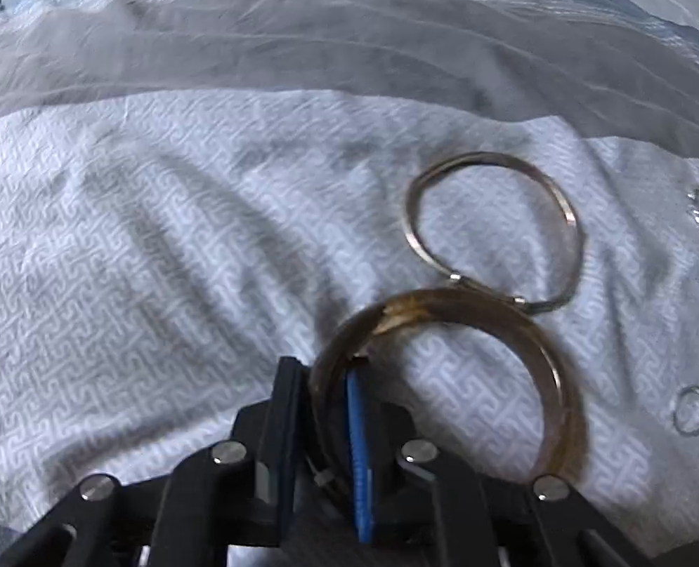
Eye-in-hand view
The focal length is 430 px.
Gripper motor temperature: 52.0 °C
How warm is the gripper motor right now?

52.0 °C

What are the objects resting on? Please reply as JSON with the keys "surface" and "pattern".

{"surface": "wrinkled light grey fabric", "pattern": "interlocking geometric lines"}

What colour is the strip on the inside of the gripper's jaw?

The strip on the inside of the jaw is blue.

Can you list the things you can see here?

I can see a thick brown ring, a thinner metallic ring, part of a small ring-like object at the right edge, a black gripper and some patterned fabric.

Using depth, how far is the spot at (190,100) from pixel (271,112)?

1.5 in

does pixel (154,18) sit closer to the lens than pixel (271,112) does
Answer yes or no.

no

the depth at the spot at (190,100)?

6.6 in

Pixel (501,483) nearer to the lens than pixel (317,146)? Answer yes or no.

yes

